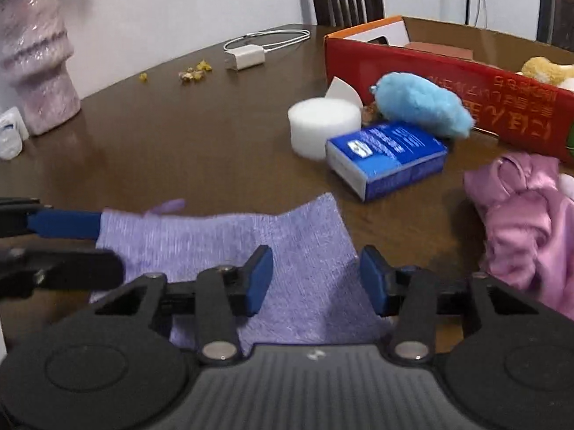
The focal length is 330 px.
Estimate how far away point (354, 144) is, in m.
0.225
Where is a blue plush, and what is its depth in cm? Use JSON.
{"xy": [422, 104], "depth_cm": 22.8}
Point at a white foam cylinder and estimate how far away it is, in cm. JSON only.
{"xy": [323, 126], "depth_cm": 24.6}
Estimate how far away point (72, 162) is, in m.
0.296
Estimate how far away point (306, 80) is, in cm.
42.4
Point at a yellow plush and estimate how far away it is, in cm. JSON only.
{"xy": [550, 71], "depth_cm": 32.2}
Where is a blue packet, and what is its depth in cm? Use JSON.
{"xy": [387, 159], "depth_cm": 21.1}
